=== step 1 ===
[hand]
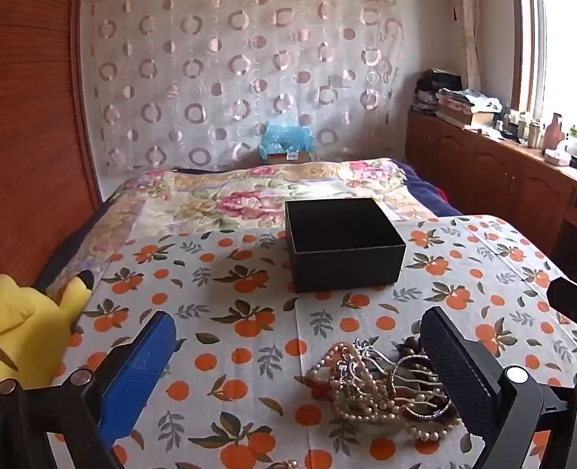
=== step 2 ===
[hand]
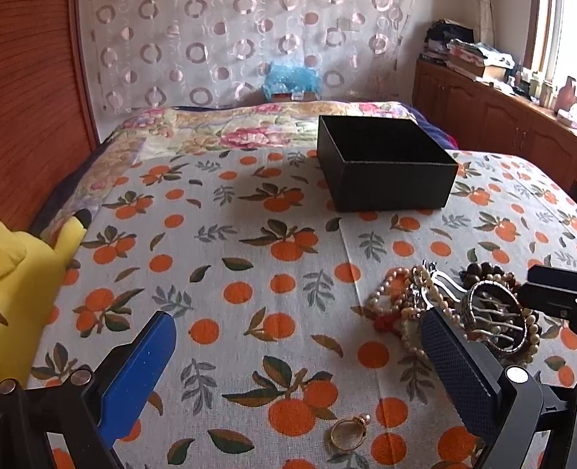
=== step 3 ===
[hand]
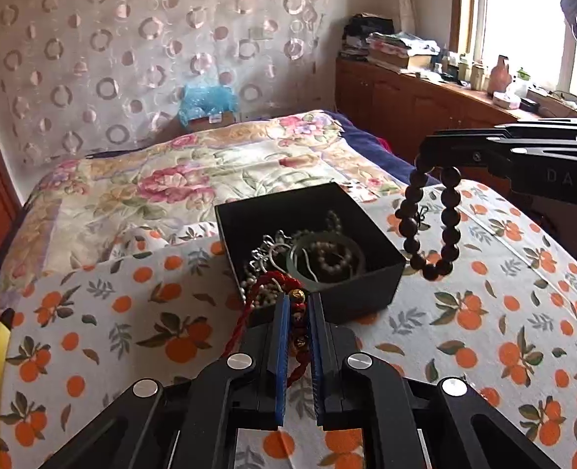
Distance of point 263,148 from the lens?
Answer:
around 1194 millimeters
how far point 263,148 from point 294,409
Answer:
around 1112 millimeters
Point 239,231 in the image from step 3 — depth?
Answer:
around 295 millimeters
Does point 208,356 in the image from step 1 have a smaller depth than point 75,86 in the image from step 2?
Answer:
yes
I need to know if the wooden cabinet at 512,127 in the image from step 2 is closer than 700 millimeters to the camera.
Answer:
no
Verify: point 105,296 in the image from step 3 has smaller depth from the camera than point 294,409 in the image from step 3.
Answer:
no
